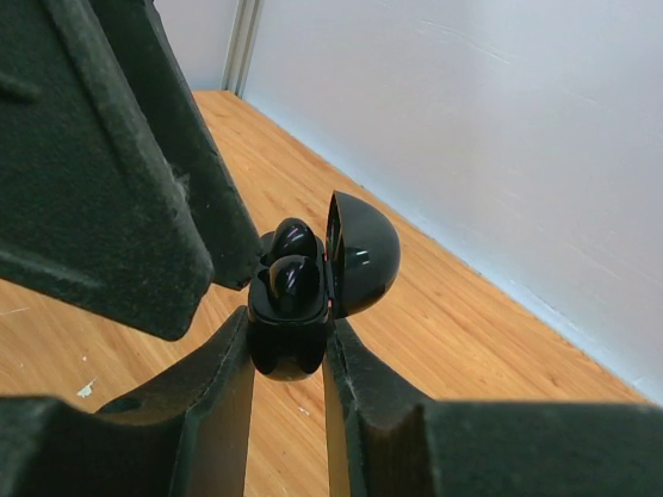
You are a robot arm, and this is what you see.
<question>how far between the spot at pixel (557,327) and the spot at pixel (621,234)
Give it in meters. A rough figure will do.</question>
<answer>approx. 0.14 m</answer>
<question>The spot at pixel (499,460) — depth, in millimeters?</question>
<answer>approx. 32 mm</answer>
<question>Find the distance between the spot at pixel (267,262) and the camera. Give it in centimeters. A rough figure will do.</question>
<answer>approx. 12 cm</answer>
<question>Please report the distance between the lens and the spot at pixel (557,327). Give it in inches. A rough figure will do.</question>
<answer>approx. 23 in</answer>
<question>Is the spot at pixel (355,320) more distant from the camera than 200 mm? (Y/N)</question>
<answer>Y</answer>
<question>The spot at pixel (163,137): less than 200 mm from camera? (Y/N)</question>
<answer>Y</answer>
